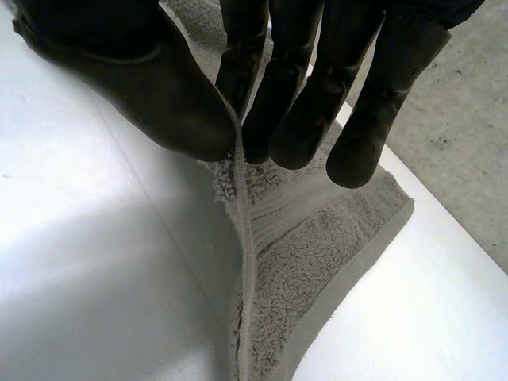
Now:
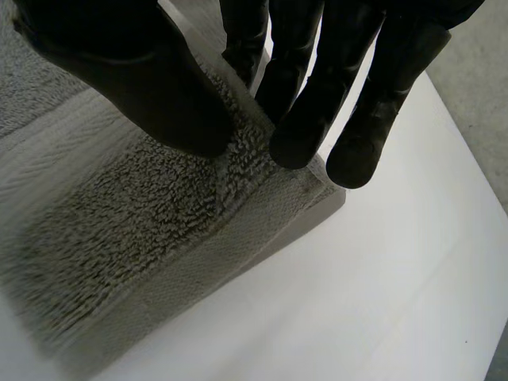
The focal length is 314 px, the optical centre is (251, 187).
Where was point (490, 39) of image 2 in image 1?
[489, 164]
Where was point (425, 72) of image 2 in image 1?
[432, 195]
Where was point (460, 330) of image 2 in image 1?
out of view
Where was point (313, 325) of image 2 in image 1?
out of view
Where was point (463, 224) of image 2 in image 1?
out of view
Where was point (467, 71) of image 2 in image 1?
[475, 193]
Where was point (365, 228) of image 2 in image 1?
out of view
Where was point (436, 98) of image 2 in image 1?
[452, 219]
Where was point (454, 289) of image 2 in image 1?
out of view
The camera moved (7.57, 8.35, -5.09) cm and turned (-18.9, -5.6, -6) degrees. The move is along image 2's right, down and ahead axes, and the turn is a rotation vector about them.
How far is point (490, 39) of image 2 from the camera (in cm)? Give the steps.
Match in image 1: (489, 164)
Lens distortion: small
With the camera's turn undone = (489, 164) rotated by (18.9, 5.6, 6) degrees = (569, 78)
Shift in x = 569 - 490 = 79 px
Pixels from centre = 569 - 251 = 318 px
Depth = (focal length * move right - pixels from centre * move ahead) / shift = (314 * 7.57 - 318 * (-5.09)) / 79 = (2376.98 - (-1618.62)) / 79 = 3995.6 / 79 = 50.6 cm
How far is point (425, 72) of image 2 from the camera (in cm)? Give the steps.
Match in image 1: (432, 195)
Lens distortion: small
With the camera's turn undone = (432, 195) rotated by (18.9, 5.6, 6) degrees = (487, 109)
Shift in x = 487 - 425 = 62 px
Pixels from centre = 487 - 251 = 236 px
Depth = (focal length * move right - pixels from centre * move ahead) / shift = (314 * 7.57 - 236 * (-5.09)) / 62 = (2376.98 - (-1201.24)) / 62 = 3578.22 / 62 = 57.7 cm
